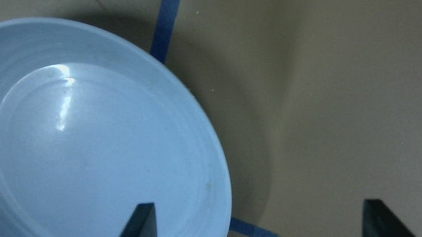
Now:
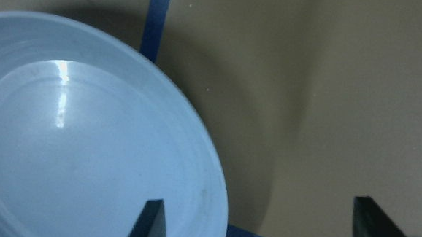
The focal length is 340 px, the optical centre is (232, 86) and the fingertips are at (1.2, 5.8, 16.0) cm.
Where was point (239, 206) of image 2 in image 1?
[241, 199]
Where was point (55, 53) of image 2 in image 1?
[70, 56]
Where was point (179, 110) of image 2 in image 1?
[186, 108]
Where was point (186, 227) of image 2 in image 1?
[191, 220]
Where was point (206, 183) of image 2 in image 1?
[210, 177]
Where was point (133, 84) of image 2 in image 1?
[144, 84]
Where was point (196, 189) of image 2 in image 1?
[200, 184]
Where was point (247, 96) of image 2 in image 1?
[249, 95]
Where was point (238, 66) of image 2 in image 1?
[241, 68]
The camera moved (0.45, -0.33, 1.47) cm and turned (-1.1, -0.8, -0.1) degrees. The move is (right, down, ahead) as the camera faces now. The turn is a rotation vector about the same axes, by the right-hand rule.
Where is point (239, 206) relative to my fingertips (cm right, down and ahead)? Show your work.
In image 1: (241, 199)
Lens distortion: small
With the camera's turn undone = (241, 199) rotated by (1.1, 0.8, 0.1) degrees = (245, 192)
Disparity in y = 192 - 206 = -14 px
Pixels from centre = 192 - 86 = 106 px
Depth = (focal length * move down - pixels from centre * move ahead) / disparity = (340 * (-0.33) - 106 * 1.47) / (-14) = (-112.2 - 155.82) / (-14) = -268.02 / (-14) = 19.1 cm
Right of the camera = (x - centre x) * depth / focal length = (239 - 232) * 19.1 / 340 = 0.4 cm
Down from the camera = (y - centre y) * depth / focal length = (206 - 86) * 19.1 / 340 = 6.7 cm
From the fingertips = (right, down, depth) - fingertips = (0.4, 6.7, 19.1) - (1.2, 5.8, 16.0) = (-0.8, 0.9, 3.1) cm
Between the fingers? no
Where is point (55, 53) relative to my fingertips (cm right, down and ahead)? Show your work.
In image 1: (70, 56)
Lens distortion: small
With the camera's turn undone = (70, 56) rotated by (1.1, 0.8, 0.1) degrees = (76, 49)
Disparity in x = 76 - 55 = 21 px
Pixels from centre = 76 - 232 = -156 px
Depth = (focal length * move right - pixels from centre * move ahead) / disparity = (340 * 0.45 - (-156) * 1.47) / 21 = (153 - (-229.32)) / 21 = 382.32 / 21 = 18.2 cm
Right of the camera = (x - centre x) * depth / focal length = (55 - 232) * 18.2 / 340 = -9.5 cm
Down from the camera = (y - centre y) * depth / focal length = (53 - 86) * 18.2 / 340 = -1.8 cm
From the fingertips = (right, down, depth) - fingertips = (-9.5, -1.8, 18.2) - (1.2, 5.8, 16.0) = (-10.7, -7.6, 2.2) cm
Between the fingers? no
